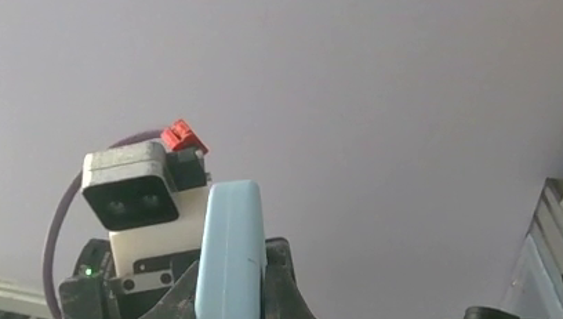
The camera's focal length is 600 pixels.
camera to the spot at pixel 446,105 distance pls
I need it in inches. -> Depth: 27.1 in.
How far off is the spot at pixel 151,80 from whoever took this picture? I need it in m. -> The camera is 0.730 m from the spot at pixel 151,80.
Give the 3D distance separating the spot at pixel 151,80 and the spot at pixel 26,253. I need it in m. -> About 0.349 m, straight-line.
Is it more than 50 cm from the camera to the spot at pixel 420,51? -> yes
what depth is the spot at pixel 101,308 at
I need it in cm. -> The depth is 28.4 cm.
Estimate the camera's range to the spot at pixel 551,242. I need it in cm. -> The spot at pixel 551,242 sits about 66.2 cm away.
